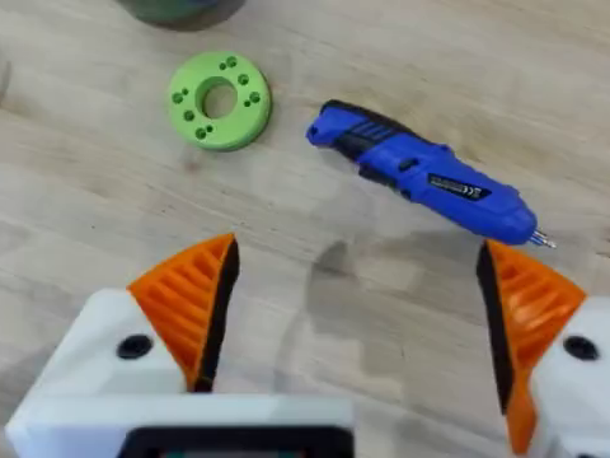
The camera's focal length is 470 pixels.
The blue screwdriver located at (411, 164) is roughly 5.1 centimetres across.
To grasp the round green disc located at (214, 69), the gripper must open about 9.1 centimetres.
Lengthwise, the blue screwdriver located at (411, 164) comes in at around 19.8 centimetres.
A straight line from the blue screwdriver located at (411, 164) to the round green disc located at (214, 69) would be 19.3 centimetres long.
